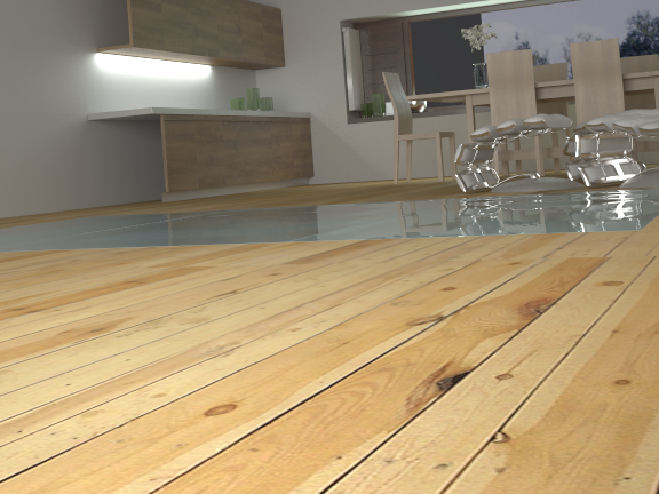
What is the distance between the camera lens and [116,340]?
1617mm

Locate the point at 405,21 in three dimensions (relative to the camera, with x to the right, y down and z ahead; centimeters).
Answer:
(85, -251, 1114)

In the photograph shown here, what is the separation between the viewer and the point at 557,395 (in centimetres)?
109

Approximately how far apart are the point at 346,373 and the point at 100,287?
1253 mm

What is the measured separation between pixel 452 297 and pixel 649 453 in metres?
0.97

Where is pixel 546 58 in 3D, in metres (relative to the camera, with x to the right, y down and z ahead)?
(2.27, -1.98, 10.64)

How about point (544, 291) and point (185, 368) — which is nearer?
point (185, 368)

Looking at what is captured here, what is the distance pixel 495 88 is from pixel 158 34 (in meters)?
3.02

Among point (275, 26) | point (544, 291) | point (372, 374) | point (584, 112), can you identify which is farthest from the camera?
point (275, 26)

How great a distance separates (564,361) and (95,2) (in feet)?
26.4

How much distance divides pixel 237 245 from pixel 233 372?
2078mm

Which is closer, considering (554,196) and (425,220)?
(425,220)

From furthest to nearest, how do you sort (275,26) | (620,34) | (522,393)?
1. (275,26)
2. (620,34)
3. (522,393)

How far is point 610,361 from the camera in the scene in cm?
124

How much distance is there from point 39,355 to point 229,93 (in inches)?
376

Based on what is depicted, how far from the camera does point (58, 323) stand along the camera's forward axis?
185 centimetres

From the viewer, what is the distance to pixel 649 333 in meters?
1.40

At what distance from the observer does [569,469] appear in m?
0.85

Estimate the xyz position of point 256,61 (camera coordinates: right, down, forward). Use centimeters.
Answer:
(-77, -198, 1067)

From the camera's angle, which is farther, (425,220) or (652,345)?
(425,220)

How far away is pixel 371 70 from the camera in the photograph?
11.3 meters

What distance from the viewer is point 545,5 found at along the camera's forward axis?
34.7ft

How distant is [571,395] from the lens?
109cm
